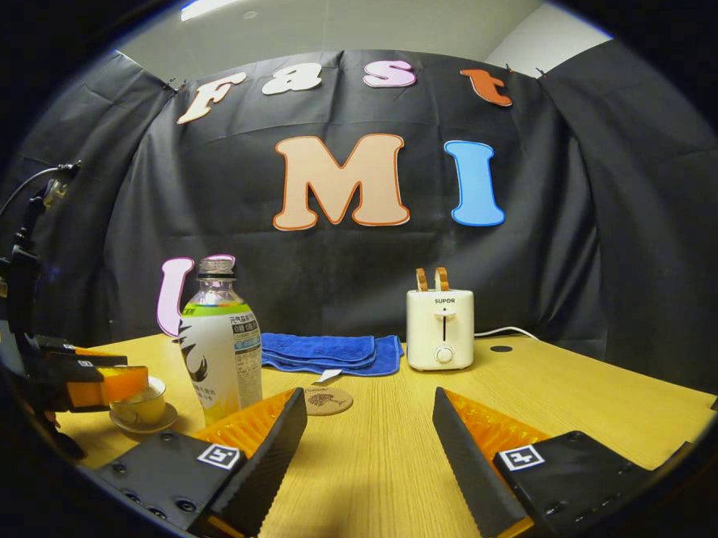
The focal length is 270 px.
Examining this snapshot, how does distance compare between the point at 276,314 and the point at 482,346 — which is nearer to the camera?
the point at 482,346

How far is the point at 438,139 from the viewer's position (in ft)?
2.243

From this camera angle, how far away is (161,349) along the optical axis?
1.685 feet

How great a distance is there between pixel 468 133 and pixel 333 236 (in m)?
0.570

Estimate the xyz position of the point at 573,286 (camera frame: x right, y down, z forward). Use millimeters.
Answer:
(626, 50, 566)

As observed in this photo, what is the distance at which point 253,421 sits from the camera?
98 millimetres

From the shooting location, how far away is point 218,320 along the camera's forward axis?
0.155 m

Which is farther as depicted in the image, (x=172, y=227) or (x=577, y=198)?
(x=172, y=227)

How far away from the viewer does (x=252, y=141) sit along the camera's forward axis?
2.399 ft

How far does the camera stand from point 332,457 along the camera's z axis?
19.7cm

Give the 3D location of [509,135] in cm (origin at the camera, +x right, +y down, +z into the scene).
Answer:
(49.0, -51.7, 64.9)

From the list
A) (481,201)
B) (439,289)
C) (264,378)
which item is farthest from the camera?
(481,201)

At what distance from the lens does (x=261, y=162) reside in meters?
0.726

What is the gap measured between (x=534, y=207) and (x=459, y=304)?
0.469 meters

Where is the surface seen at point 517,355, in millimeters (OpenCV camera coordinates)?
(357, 219, 474)

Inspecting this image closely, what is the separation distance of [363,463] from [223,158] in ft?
3.213

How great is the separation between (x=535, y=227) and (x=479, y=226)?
174 mm

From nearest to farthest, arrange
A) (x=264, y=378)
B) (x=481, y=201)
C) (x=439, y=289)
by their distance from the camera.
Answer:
(x=264, y=378)
(x=439, y=289)
(x=481, y=201)

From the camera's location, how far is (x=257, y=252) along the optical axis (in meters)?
0.738

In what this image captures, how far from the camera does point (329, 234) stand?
711mm

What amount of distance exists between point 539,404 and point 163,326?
1.011 meters

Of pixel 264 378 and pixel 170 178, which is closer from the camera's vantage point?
pixel 264 378

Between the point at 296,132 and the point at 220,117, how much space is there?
15.42 inches
